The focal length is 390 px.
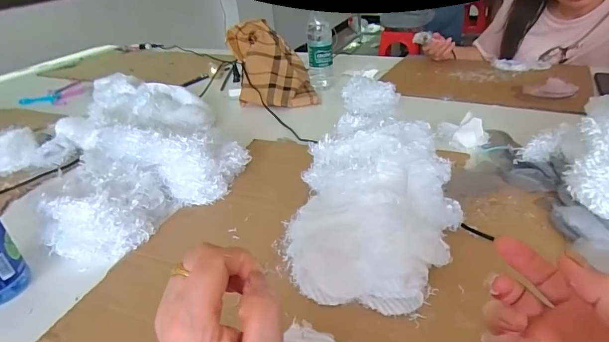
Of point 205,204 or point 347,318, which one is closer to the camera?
point 347,318

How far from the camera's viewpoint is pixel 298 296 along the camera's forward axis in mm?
440

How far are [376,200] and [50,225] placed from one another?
472mm

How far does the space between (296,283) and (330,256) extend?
0.051 metres

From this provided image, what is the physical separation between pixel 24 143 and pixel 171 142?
0.437 meters

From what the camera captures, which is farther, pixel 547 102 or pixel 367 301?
pixel 547 102

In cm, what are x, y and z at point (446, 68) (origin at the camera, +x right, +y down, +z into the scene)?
(41.5, -29.9, 113.0)

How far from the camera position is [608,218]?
49.3cm

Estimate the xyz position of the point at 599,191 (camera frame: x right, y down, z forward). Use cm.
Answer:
(37.9, 2.7, 49.6)

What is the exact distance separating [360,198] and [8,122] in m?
1.244

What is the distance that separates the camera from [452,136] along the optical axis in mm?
727

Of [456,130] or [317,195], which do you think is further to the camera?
[456,130]

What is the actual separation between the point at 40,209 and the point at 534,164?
2.479 ft

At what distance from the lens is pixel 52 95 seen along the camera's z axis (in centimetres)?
126.1

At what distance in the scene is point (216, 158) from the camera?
0.657m

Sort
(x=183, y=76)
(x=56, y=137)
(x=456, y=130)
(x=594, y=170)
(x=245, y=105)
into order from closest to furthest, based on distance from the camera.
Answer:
1. (x=594, y=170)
2. (x=456, y=130)
3. (x=56, y=137)
4. (x=245, y=105)
5. (x=183, y=76)

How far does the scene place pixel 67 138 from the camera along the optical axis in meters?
0.846

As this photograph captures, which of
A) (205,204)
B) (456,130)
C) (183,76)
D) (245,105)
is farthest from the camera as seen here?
(183,76)

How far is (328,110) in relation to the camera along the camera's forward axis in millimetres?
1110

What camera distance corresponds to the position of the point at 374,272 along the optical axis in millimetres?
438

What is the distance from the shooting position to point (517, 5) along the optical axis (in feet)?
3.736

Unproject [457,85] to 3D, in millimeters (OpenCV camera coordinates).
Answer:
(401, -224, 1008)

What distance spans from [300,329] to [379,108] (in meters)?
0.617
